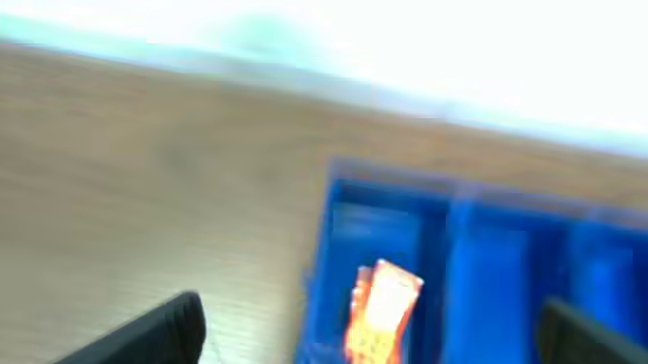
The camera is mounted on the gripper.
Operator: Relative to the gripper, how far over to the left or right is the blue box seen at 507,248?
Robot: It's 4.7 in right.
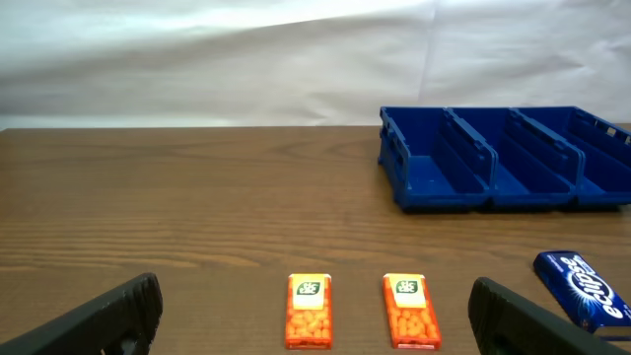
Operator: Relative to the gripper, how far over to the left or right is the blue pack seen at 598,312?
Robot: It's 8.7 in right.
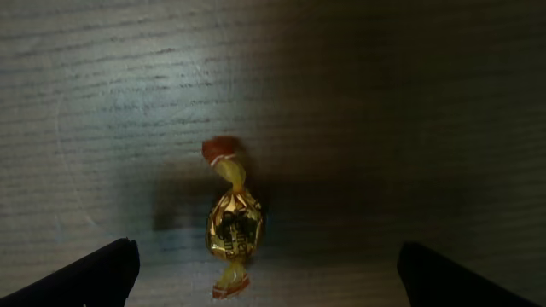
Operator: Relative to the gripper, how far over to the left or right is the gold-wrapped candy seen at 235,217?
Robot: It's 0.5 in left.
